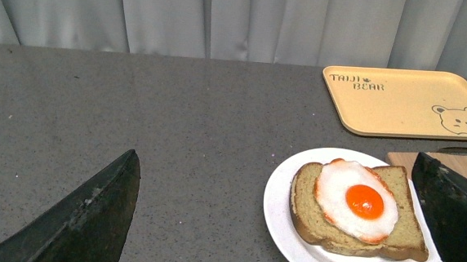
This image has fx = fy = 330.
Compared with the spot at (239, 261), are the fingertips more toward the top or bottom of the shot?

top

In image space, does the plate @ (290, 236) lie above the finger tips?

no

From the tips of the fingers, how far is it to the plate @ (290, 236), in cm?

28.0 centimetres

